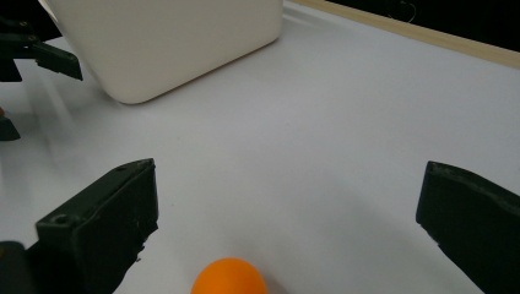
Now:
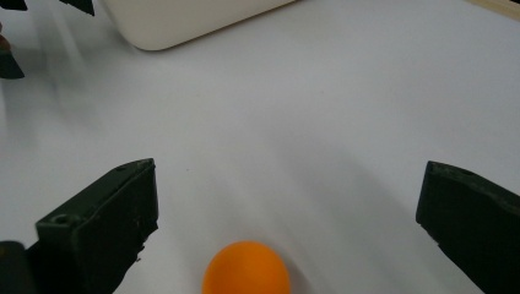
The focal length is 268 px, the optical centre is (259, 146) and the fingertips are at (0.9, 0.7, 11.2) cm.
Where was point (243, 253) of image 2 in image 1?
[226, 267]
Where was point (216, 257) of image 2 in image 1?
[203, 272]
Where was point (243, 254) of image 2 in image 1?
[227, 268]
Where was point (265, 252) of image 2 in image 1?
[245, 265]
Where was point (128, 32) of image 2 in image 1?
[112, 89]
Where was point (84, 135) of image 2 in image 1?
[75, 182]
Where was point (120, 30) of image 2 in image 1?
[105, 88]
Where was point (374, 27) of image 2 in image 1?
[331, 66]
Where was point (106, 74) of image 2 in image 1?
[93, 127]
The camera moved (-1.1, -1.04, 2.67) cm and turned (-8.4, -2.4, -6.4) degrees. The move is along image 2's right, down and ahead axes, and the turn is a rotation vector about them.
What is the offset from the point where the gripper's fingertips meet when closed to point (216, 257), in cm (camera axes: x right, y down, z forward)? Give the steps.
In image 1: (203, 272)
Lens distortion: small
Corrected for the turn = (203, 272) rotated by (8.4, 2.4, 6.4) degrees = (207, 220)
Parallax in y = 220 - 257 = -37 px
Pixels from centre = 220 - 146 = 74 px
Depth = (focal length * move down - pixels from centre * move ahead) / parallax = (268 * (-1.04) - 74 * 2.67) / (-37) = (-278.72 - 197.58) / (-37) = -476.3 / (-37) = 12.9 cm
Right of the camera = (x - centre x) * depth / focal length = (216 - 259) * 12.9 / 268 = -2.1 cm
Down from the camera = (y - centre y) * depth / focal length = (257 - 146) * 12.9 / 268 = 5.3 cm
From the fingertips = (right, down, depth) - fingertips = (-2.1, 5.3, 12.9) - (0.9, 0.7, 11.2) = (-3.0, 4.6, 1.7) cm
Between the fingers? no
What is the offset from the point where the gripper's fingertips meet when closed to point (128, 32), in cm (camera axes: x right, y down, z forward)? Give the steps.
In image 1: (112, 89)
Lens distortion: small
Corrected for the turn = (112, 89) rotated by (8.4, 2.4, 6.4) degrees = (129, 32)
Parallax in x = 129 - 128 = 1 px, too small to triangulate
Depth: about 24.0 cm
Right of the camera: about -11.9 cm
Down from the camera: about -10.4 cm
From the fingertips = (right, down, depth) - fingertips = (-11.9, -10.4, 24.0) - (0.9, 0.7, 11.2) = (-12.8, -11.1, 12.8) cm
Between the fingers? no
